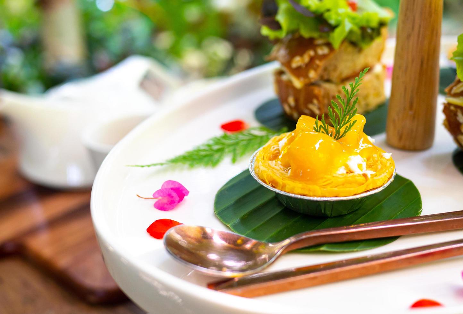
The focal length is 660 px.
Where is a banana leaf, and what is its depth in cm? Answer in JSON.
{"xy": [287, 223], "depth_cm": 25.9}
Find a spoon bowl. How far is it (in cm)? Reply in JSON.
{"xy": [219, 250], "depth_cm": 23.2}
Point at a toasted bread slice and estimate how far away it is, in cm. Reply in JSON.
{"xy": [325, 59], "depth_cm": 35.0}
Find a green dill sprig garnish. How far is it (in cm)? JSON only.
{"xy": [222, 149], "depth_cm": 32.5}
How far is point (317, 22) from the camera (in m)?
0.35
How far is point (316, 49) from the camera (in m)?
0.35
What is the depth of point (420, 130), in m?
0.32
